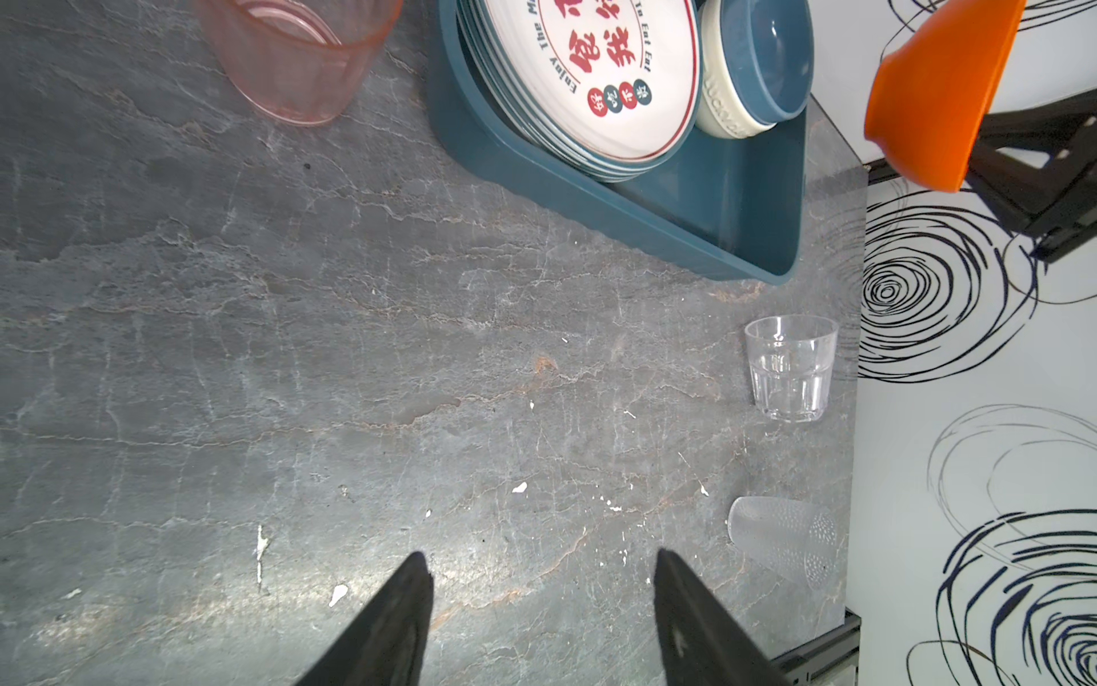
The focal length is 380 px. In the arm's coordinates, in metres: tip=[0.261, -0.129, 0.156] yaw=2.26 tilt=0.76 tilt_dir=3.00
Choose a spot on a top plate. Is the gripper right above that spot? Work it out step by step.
Top plate: pixel (603, 60)
Spot straight below the gripper: (387, 450)
Gap right in the picture ≈ 0.139 m
Gap up in the picture ≈ 0.249 m
Picture right, in the arm's axes = (cos(yaw), sin(yaw)) = (cos(2.26), sin(2.26)) = (-0.636, 0.772)
Picture up, in the arm's axes = (-sin(yaw), cos(yaw)) = (-0.772, -0.636)
Move = gap right × picture right + gap up × picture up = 0.139 × (-0.636, 0.772) + 0.249 × (-0.772, -0.636) = (-0.281, -0.051) m
New position = tip + move = (0.261, -0.129) + (-0.281, -0.051) = (-0.020, -0.180) m
Length of the move = √((-0.281)² + (-0.051)²) = 0.286 m
Lined up (within 0.02 m)? 0.286 ≥ 0.02, so no
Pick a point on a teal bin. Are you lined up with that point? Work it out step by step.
Teal bin: pixel (710, 212)
Spot straight below the gripper: (387, 450)
Gap right in the picture ≈ 0.311 m
Gap up in the picture ≈ 0.187 m
Picture right, in the arm's axes = (cos(yaw), sin(yaw)) = (cos(2.26), sin(2.26)) = (-0.636, 0.772)
Picture up, in the arm's axes = (-sin(yaw), cos(yaw)) = (-0.772, -0.636)
Move = gap right × picture right + gap up × picture up = 0.311 × (-0.636, 0.772) + 0.187 × (-0.772, -0.636) = (-0.342, 0.121) m
New position = tip + move = (0.261, -0.129) + (-0.342, 0.121) = (-0.081, -0.008) m
Length of the move = √((-0.342)² + 0.121²) = 0.363 m
Lined up (within 0.02 m)? 0.363 ≥ 0.02, so no
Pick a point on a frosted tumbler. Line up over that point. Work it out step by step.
Frosted tumbler: pixel (786, 532)
Spot straight below the gripper: (387, 450)
Gap right in the picture ≈ 0.342 m
Gap up in the picture ≈ -0.106 m
Picture right, in the arm's axes = (cos(yaw), sin(yaw)) = (cos(2.26), sin(2.26)) = (-0.636, 0.772)
Picture up, in the arm's axes = (-sin(yaw), cos(yaw)) = (-0.772, -0.636)
Move = gap right × picture right + gap up × picture up = 0.342 × (-0.636, 0.772) + (-0.106) × (-0.772, -0.636) = (-0.136, 0.331) m
New position = tip + move = (0.261, -0.129) + (-0.136, 0.331) = (0.125, 0.202) m
Length of the move = √((-0.136)² + 0.331²) = 0.358 m
Already lined up (within 0.02 m)? 0.358 ≥ 0.02, so no
